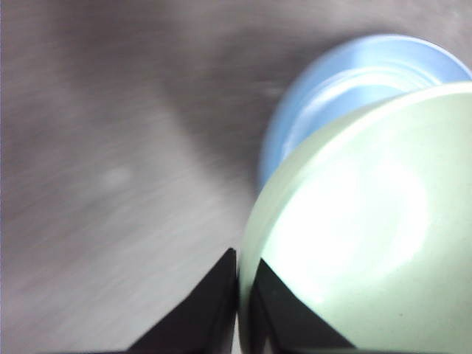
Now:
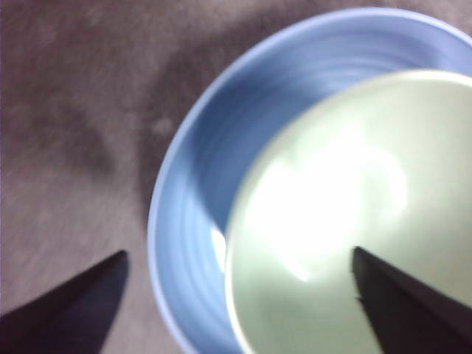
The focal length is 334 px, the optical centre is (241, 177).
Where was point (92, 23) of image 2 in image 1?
[235, 27]
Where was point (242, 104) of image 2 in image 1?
[317, 85]
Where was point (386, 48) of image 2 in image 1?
[406, 63]
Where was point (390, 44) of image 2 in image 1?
[408, 61]
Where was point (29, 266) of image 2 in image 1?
[166, 176]
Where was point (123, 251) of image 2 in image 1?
on the gripper
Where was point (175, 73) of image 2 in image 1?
[277, 63]
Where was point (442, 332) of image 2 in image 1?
on the gripper
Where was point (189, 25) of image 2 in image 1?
[289, 36]
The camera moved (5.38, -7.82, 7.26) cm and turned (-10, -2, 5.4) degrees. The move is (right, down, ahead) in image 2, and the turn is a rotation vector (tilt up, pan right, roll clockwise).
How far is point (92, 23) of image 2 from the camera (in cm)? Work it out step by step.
Same point in image 1: (235, 27)
Lens distortion: small
Corrected for the turn = (235, 27) rotated by (10, 2, -5.4) degrees = (228, -49)
Parallax in x = 228 − 92 = 136 px
Pixels from centre = 228 − 241 = -13 px
Depth = (focal length × move right − pixels from centre × move ahead) / parallax = (334 × 5.38 − (-13) × 7.26) / 136 = (1796.92 − (-94.38)) / 136 = 1891.3 / 136 = 13.9 cm
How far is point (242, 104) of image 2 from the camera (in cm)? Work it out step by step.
Same point in image 1: (317, 85)
Lens distortion: small
Corrected for the turn = (317, 85) rotated by (10, 2, -5.4) degrees = (323, 9)
Parallax in y = 9 − 104 = -95 px
Pixels from centre = 9 − 177 = -168 px
Depth = (focal length × move down − pixels from centre × move ahead) / parallax = (334 × (-7.82) − (-168) × 7.26) / (-95) = (-2611.88 − (-1219.68)) / (-95) = -1392.2 / (-95) = 14.7 cm
